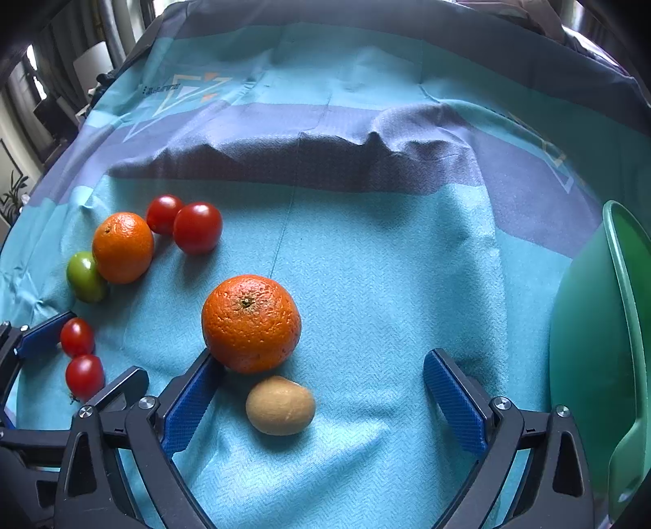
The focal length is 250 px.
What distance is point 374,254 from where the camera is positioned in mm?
137

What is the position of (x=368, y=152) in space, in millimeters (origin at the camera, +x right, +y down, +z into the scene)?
(28, -80, 143)

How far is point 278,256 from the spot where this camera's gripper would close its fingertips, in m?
0.057

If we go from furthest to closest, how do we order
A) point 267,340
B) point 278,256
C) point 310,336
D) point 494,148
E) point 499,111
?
point 499,111 → point 494,148 → point 278,256 → point 310,336 → point 267,340

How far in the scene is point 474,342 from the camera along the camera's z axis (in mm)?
90

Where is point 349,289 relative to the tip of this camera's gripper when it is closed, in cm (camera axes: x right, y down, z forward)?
(1.2, -3.2, 0.1)

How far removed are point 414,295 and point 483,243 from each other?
0.147 ft

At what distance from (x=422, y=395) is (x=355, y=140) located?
0.150 m

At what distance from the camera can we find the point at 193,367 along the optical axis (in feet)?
0.290

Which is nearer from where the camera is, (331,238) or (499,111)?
(331,238)

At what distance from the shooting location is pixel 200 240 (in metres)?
0.128

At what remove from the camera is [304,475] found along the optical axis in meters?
0.084

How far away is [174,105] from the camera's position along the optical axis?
258 millimetres

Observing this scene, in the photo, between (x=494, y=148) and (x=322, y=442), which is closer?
(x=322, y=442)

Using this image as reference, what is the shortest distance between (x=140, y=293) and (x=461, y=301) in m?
0.181

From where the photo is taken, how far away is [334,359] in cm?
11.3

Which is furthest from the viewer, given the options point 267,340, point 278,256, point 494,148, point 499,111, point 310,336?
point 499,111

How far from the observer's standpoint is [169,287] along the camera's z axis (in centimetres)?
13.1

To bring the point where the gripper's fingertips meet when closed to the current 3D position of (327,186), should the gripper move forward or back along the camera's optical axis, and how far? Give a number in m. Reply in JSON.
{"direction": "forward", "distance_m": 0.025}

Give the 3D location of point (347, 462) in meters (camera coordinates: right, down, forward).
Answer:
(0.010, 0.080, 0.088)

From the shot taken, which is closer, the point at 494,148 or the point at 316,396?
the point at 316,396

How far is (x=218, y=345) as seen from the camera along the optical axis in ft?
0.290

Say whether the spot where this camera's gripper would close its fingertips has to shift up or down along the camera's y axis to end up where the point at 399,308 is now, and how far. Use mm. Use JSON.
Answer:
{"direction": "up", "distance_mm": 22}

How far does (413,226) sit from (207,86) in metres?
0.393

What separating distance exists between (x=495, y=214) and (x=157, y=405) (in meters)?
0.229

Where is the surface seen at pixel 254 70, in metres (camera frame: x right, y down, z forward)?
(-0.109, -0.324, 0.278)

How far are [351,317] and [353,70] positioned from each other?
0.347 m
